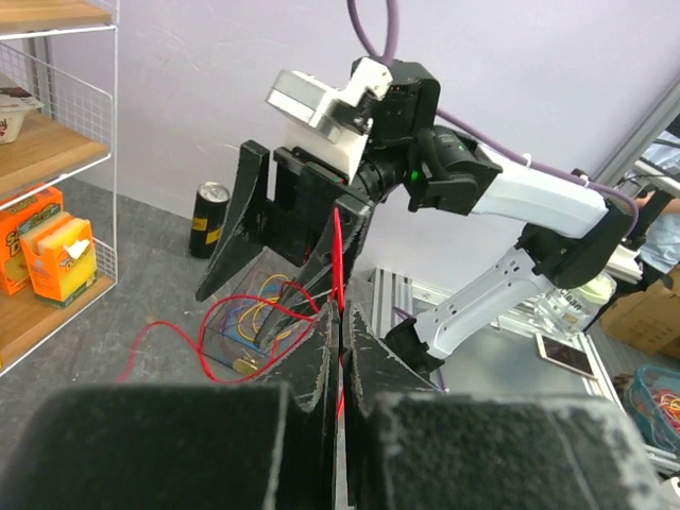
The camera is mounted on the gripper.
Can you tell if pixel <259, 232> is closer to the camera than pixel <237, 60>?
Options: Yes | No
Yes

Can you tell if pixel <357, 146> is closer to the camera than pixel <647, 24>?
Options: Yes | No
Yes

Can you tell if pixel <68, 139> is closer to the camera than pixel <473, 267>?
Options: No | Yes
Yes

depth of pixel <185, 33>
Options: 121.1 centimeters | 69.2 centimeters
69.2 centimeters

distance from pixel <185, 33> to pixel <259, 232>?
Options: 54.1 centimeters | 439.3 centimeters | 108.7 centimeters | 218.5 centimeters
54.1 centimeters

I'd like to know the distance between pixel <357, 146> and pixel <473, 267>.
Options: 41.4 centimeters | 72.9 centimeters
72.9 centimeters

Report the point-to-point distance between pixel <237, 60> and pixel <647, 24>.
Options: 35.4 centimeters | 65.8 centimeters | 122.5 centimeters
65.8 centimeters

